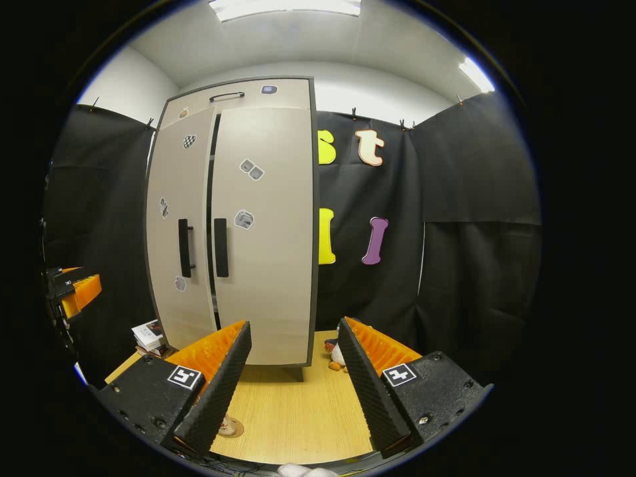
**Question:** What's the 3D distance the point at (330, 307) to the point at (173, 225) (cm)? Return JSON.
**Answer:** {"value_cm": 90.9}

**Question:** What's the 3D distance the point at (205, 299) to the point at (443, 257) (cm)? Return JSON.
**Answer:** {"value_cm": 116.8}

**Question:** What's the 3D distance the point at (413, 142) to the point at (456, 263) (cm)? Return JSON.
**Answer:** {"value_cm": 91.3}

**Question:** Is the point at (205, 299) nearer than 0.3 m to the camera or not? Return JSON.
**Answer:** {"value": false}

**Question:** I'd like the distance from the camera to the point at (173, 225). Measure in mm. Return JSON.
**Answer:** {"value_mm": 402}

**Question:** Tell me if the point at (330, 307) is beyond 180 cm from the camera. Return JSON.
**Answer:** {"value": false}

